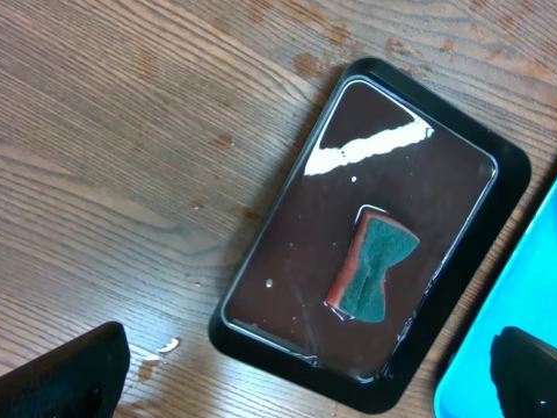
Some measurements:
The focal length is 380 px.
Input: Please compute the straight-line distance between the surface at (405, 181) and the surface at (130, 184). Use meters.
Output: 0.242 m
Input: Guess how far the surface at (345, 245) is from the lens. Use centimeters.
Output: 34.5 cm
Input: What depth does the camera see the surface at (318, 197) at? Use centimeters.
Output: 33.7 cm
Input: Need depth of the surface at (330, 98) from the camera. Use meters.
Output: 0.317 m
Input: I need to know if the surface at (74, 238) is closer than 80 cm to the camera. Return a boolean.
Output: True
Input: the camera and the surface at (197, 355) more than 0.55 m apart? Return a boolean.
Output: False
